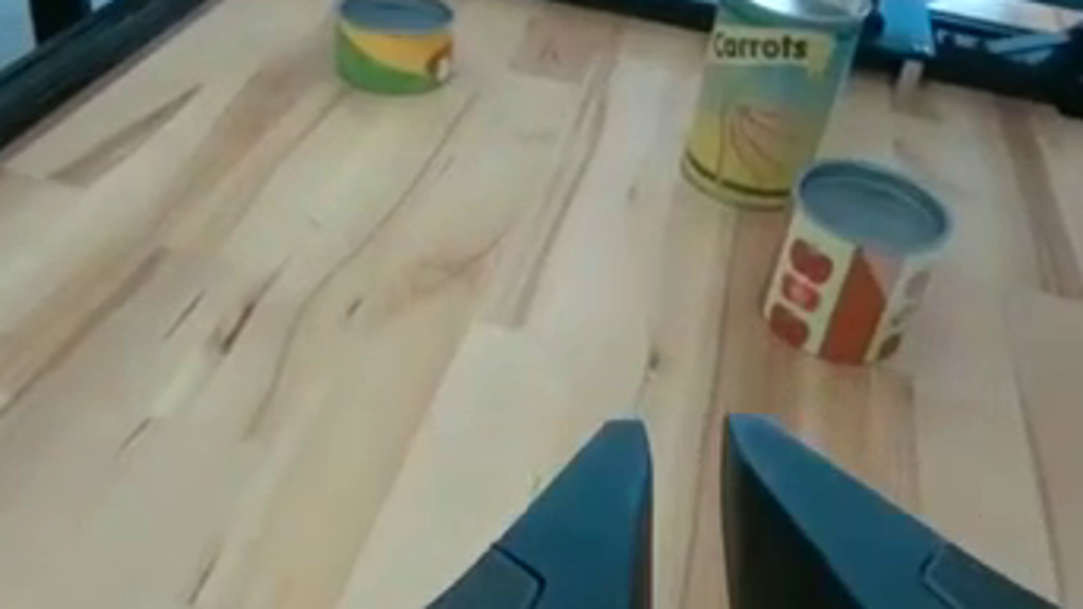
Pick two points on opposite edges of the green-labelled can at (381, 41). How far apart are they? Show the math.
Physical span ≈ 5.9 cm
Opposite edges: (336, 41), (453, 41)
Span in pixels = 453 - 336 = 117 px
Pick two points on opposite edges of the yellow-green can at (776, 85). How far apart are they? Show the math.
Physical span ≈ 6.0 cm
Opposite edges: (705, 69), (835, 99)
Span in pixels = √((835 - 705)² + (99 - 69)²) = 133 px
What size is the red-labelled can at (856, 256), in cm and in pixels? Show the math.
Physical span ≈ 8.1 cm
Opposite edges: (824, 354), (886, 168)
Span in pixels = √((886 - 824)² + (354 - 168)²) = 196 px
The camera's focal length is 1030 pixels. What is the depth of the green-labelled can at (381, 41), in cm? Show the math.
Distance from the camera = focal length · physical span / span in pixels = 1030 · 5.9 / 117 = 51.9 cm
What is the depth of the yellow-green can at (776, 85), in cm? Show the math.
Distance from the camera = focal length · physical span / span in pixels = 1030 · 6.0 / 133 = 46.5 cm
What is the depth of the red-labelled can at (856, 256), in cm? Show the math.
Distance from the camera = focal length · physical span / span in pixels = 1030 · 8.1 / 196 = 42.6 cm
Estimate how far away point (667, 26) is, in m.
0.65
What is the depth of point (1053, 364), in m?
0.43
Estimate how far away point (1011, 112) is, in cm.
62.1
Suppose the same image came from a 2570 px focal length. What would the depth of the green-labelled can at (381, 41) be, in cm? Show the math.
Distance from the camera = focal length · physical span / span in pixels = 2570 · 5.9 / 117 = 129.6 cm
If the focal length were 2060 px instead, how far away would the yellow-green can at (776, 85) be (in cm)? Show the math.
Distance from the camera = focal length · physical span / span in pixels = 2060 · 6.0 / 133 = 92.9 cm
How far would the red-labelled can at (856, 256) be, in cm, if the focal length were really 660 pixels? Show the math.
Distance from the camera = focal length · physical span / span in pixels = 660 · 8.1 / 196 = 27.3 cm
